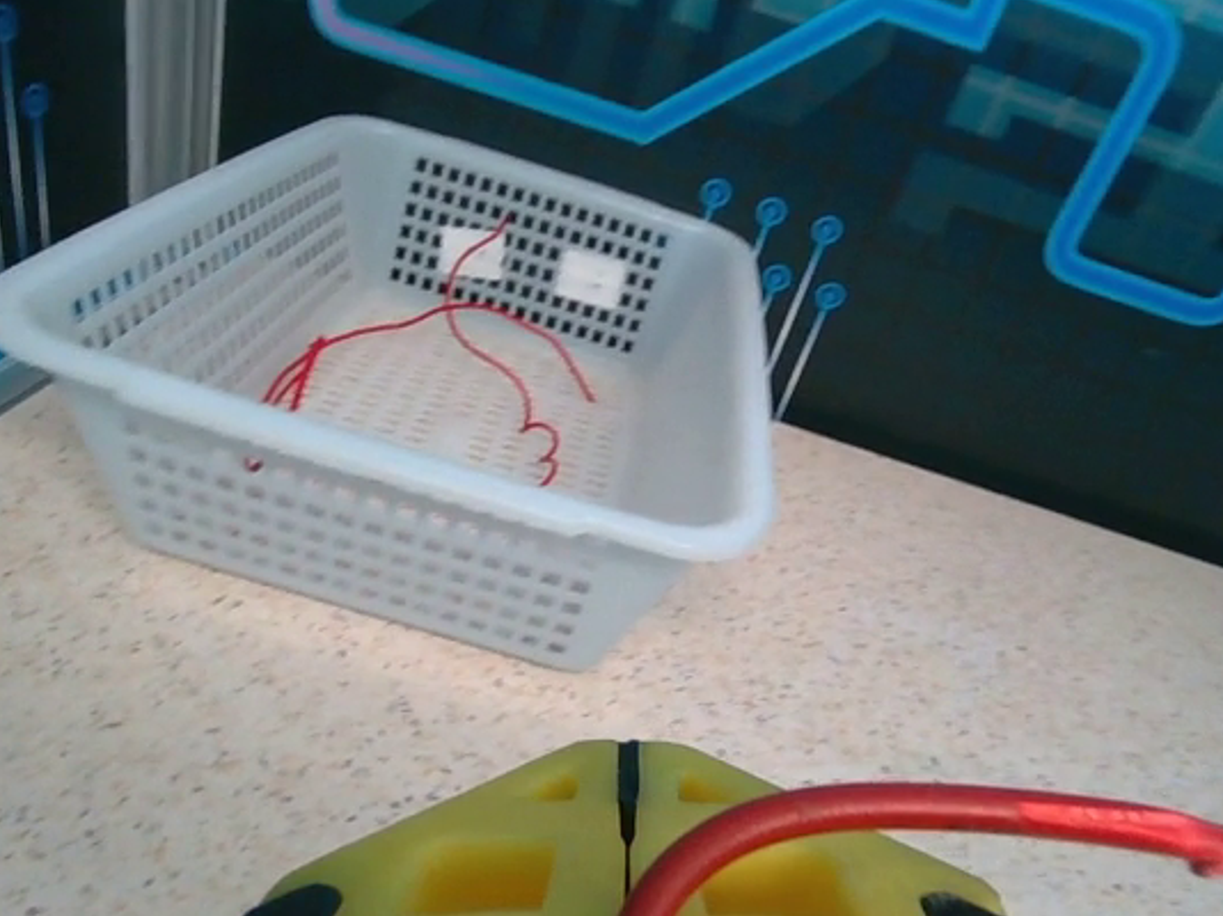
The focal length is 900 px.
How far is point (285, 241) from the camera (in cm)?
46.3
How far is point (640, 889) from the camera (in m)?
0.063
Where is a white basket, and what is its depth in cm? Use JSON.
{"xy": [637, 537], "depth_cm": 26.7}
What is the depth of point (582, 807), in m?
0.076
